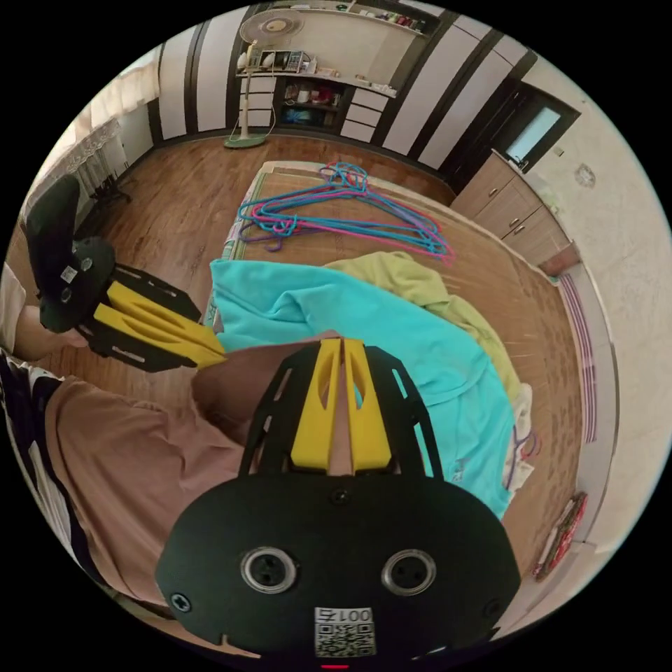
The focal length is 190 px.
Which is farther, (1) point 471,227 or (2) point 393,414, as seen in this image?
(1) point 471,227

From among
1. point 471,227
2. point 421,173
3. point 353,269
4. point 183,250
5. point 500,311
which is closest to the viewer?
point 353,269

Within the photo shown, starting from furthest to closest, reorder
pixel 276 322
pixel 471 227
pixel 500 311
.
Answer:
1. pixel 471 227
2. pixel 500 311
3. pixel 276 322

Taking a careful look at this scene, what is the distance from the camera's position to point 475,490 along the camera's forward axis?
0.884 feet

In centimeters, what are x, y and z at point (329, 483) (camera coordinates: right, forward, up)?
(-0.3, 4.7, -4.0)

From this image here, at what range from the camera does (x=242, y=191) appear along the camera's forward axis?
3.400ft

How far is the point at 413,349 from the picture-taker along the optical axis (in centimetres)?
29.8

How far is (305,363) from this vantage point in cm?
9.6

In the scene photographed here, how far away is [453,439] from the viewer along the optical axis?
283mm

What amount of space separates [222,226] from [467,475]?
149.7 cm

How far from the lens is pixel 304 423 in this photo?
2.72 inches

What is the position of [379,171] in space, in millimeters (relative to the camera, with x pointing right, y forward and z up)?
(427, 1566, 1804)

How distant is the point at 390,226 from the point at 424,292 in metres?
0.20

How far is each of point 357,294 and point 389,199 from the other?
388mm

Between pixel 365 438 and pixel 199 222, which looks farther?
pixel 199 222

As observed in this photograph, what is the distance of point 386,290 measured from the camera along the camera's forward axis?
0.32 metres

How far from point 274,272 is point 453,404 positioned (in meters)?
0.36

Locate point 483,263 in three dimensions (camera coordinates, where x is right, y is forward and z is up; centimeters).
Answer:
(49.6, 52.7, 26.9)

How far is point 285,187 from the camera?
14.76 inches

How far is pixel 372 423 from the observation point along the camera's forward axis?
0.07 meters

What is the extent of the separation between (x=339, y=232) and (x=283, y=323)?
24.1 centimetres

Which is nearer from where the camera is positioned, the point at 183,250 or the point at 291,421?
the point at 291,421

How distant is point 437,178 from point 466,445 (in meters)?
3.21
